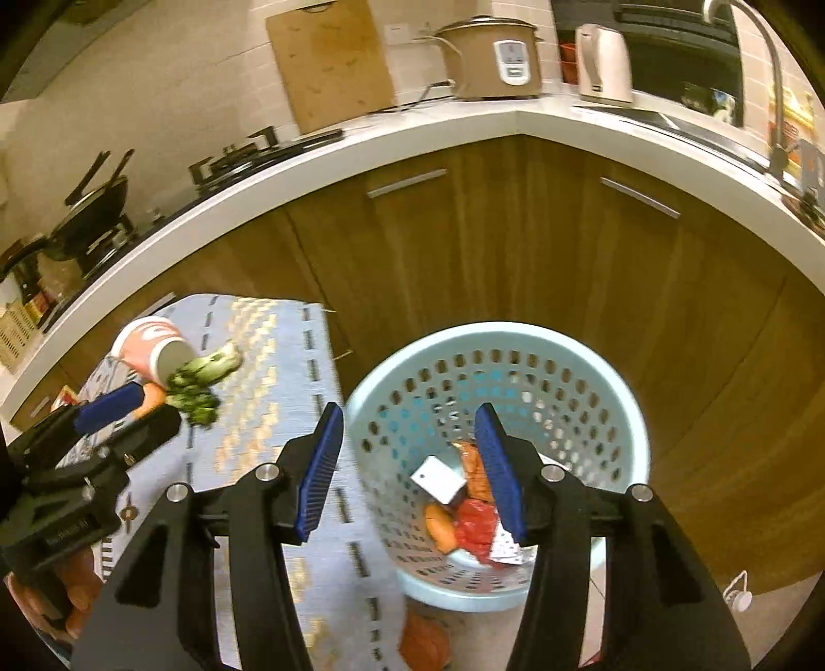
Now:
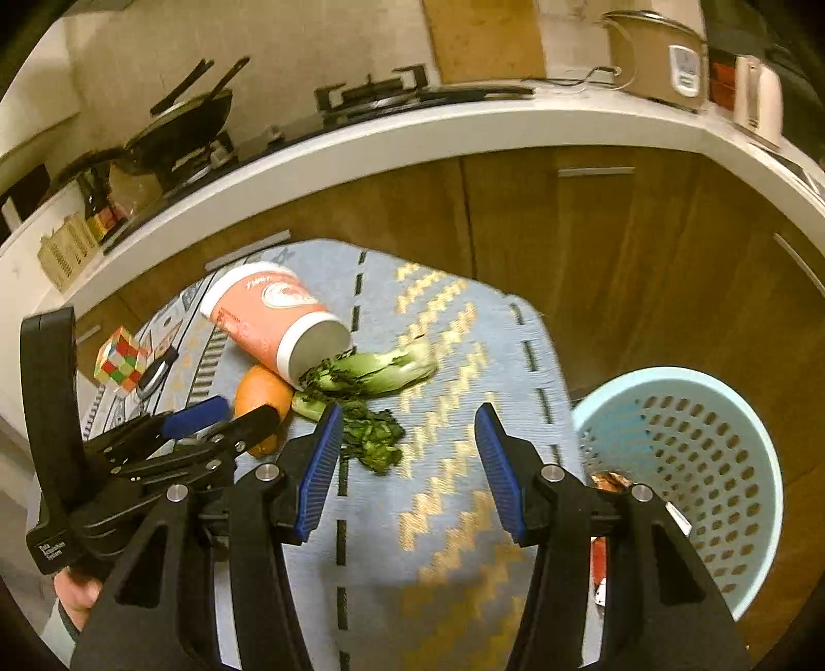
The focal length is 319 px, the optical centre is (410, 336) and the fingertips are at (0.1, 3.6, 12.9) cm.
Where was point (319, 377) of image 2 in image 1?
[175, 378]
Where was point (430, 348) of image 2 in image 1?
[236, 346]
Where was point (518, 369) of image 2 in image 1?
[297, 349]
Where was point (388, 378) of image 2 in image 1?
[210, 370]
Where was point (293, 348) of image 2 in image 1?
[156, 361]
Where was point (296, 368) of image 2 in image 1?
[163, 375]
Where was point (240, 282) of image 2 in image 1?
[133, 330]
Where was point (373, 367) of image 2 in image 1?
[201, 365]
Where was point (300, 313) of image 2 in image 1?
[160, 339]
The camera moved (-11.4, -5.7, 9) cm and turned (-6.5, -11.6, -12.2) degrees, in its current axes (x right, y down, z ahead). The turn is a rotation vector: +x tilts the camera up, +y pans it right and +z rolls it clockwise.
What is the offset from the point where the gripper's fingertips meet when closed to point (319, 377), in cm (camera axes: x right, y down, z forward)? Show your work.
Match in image 1: (175, 378)
Lens distortion: large, but it has little effect on this depth
Corrected for the turn = (175, 378) rotated by (6.5, 11.6, 12.2) degrees = (263, 301)
Parallax in y = 301 - 377 = -76 px
Pixels from centre = 301 - 336 = -35 px
Depth = (focal length * move down - pixels from centre * move ahead) / parallax = (319 * (-5.7) - (-35) * 9) / (-76) = (-1818.3 - (-315)) / (-76) = -1503.3 / (-76) = 19.8 cm
Right of the camera ≈ -5.8 cm
Down from the camera ≈ 2.6 cm
Offset = (right, down, depth) - fingertips = (-5.8, 2.6, 19.8) - (0.1, 3.6, 12.9) = (-5.9, -1.0, 6.9) cm
Between the fingers? no
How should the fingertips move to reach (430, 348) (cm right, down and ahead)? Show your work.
Match in image 1: (236, 346)
Lens distortion: too large to triangulate
Depth ≈ 19.7 cm
Right of the camera = (x - centre x) * depth / focal length = (430 - 410) * 19.7 / 319 = 1.2 cm
Down from the camera = (y - centre y) * depth / focal length = (348 - 336) * 19.7 / 319 = 0.7 cm
Offset = (right, down, depth) - fingertips = (1.2, 0.7, 19.7) - (0.1, 3.6, 12.9) = (1.1, -2.9, 6.8) cm
Between the fingers? no
